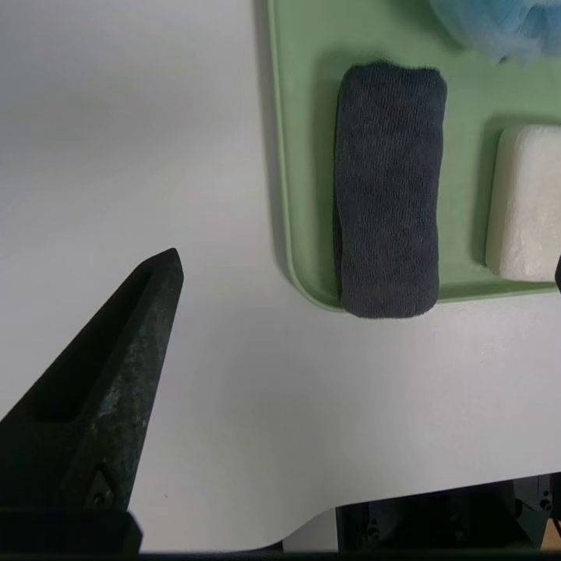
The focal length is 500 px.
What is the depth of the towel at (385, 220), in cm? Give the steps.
Real span ≈ 12.5 cm
Opposite edges: (382, 318), (392, 63)
Apparent span = √((392 − 382)² + (318 − 63)²) = 255 px
Depth = focal length × real span / apparent span = 500 × 12.5 / 255 = 24.5 cm
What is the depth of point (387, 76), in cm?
23.4
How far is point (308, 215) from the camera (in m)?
0.284
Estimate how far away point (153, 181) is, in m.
0.269
